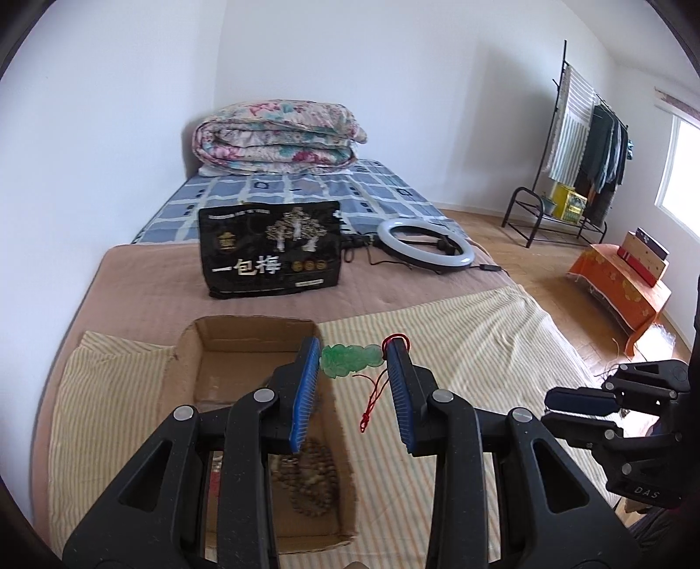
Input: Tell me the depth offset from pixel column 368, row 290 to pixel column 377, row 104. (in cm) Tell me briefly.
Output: That's about 90.0cm.
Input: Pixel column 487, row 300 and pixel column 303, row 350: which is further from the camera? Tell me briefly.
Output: Pixel column 487, row 300 sits farther back.
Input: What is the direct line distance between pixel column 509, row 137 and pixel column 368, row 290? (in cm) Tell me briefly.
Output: About 202.6cm, straight-line.
